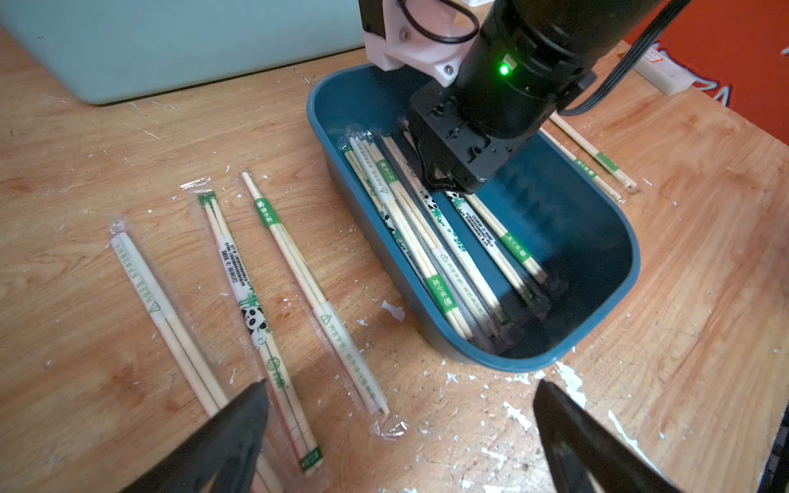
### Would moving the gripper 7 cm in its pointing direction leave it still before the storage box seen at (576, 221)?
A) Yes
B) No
A

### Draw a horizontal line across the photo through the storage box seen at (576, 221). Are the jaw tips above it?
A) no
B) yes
A

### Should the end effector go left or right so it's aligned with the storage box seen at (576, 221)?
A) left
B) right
B

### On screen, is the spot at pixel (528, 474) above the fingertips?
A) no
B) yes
A

